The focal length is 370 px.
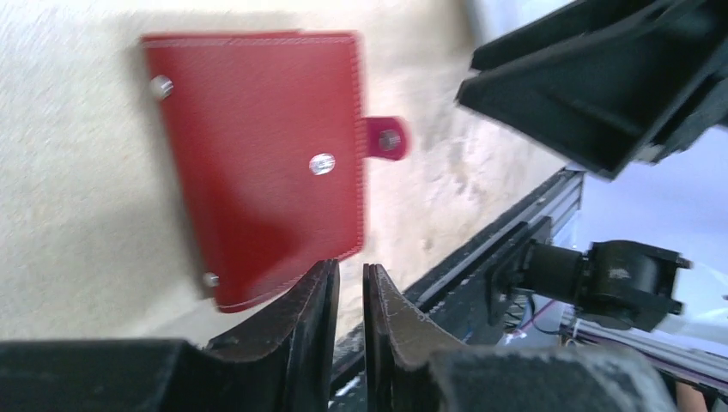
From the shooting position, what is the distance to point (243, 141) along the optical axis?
136 mm

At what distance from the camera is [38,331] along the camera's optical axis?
0.12 metres

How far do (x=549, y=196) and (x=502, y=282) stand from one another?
7.62 inches

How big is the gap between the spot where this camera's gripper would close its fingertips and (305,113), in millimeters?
66

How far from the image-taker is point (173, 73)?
0.12 m

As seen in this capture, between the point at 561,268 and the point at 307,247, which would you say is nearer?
the point at 307,247

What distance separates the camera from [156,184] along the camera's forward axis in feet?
0.44

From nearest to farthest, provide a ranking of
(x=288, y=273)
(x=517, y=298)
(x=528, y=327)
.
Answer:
(x=288, y=273) < (x=517, y=298) < (x=528, y=327)

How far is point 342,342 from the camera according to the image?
23.3cm

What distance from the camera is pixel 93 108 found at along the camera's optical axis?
0.380ft

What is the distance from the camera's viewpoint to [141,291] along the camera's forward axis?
5.36 inches

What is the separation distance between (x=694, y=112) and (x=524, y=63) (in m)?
0.07

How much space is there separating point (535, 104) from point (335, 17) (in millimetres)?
106

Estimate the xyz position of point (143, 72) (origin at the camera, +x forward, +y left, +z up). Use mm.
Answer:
(125, 77, 47)

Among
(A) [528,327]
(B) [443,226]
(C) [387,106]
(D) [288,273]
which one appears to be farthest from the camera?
(A) [528,327]

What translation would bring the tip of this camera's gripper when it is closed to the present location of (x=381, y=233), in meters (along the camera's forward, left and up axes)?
(0.095, -0.016, 0.009)

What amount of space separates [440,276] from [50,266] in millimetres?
266

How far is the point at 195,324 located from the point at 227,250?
41mm

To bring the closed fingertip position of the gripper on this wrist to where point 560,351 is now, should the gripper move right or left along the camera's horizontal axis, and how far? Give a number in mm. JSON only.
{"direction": "right", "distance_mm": 25}

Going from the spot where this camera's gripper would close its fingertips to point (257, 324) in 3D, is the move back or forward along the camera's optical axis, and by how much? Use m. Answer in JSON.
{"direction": "back", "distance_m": 0.065}

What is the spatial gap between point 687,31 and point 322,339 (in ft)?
0.56

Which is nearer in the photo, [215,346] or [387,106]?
[215,346]

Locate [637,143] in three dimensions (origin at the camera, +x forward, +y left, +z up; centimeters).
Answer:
(15.5, -11.4, 2.8)

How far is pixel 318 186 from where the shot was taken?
16.3cm

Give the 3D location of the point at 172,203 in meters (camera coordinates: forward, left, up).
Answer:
(0.140, 0.075, 0.002)

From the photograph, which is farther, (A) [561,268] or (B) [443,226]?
(A) [561,268]

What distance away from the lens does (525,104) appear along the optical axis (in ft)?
0.57
